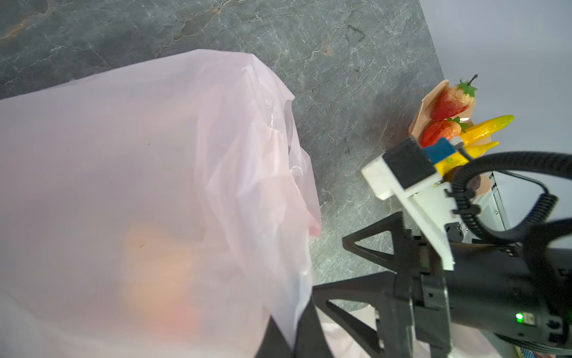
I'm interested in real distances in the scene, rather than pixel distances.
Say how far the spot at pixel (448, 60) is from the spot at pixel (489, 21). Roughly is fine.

0.09m

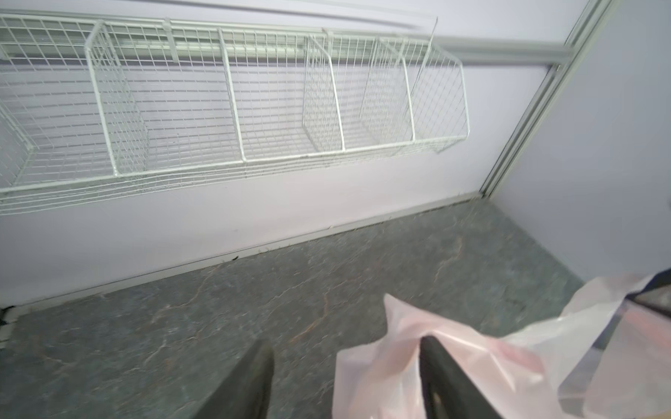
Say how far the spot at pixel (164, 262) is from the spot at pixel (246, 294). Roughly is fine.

0.18m

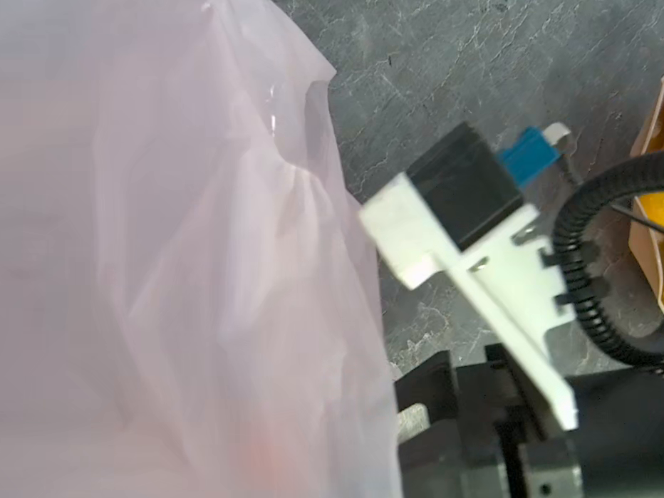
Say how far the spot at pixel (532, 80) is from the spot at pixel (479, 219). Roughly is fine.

0.28m

